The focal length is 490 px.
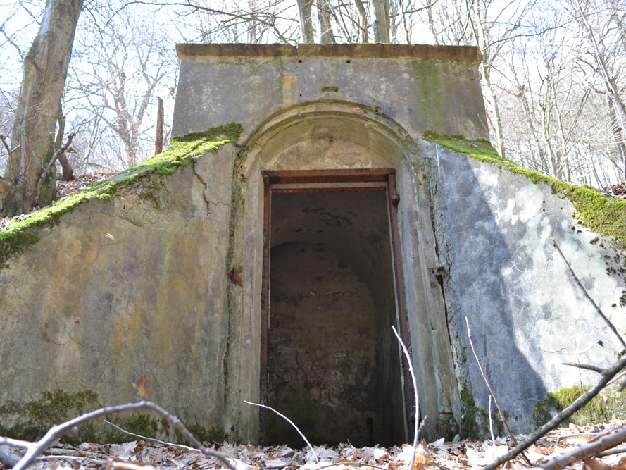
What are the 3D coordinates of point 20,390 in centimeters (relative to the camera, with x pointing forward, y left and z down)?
(336, 198, 105)

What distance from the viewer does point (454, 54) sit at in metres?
6.28

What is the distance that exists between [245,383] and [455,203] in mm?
2932

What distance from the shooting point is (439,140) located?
19.1 feet

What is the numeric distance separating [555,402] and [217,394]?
2.97 m

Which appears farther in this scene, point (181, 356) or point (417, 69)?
point (417, 69)

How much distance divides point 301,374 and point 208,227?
5958 millimetres

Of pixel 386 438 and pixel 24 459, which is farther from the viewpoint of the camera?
pixel 386 438

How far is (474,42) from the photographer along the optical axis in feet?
46.8

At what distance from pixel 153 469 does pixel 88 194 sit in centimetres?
338

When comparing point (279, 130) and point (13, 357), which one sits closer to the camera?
point (13, 357)

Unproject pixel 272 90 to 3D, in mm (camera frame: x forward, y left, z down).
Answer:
(6041, 496, -1790)

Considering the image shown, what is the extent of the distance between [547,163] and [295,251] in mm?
11688

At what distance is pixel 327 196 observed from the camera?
8.45 metres

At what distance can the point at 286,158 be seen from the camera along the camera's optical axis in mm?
6384

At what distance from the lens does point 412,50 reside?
20.7 feet

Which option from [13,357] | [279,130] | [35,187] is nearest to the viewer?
[13,357]

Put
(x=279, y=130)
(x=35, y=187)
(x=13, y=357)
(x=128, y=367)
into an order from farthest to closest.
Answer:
(x=35, y=187) → (x=279, y=130) → (x=128, y=367) → (x=13, y=357)

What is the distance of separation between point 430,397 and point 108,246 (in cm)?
333

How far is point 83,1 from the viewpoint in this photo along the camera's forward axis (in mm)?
9797

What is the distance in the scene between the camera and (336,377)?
10.2 meters

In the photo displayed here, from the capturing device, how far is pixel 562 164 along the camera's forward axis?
14421mm

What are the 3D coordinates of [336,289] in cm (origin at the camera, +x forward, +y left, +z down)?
(1082, -52, 122)
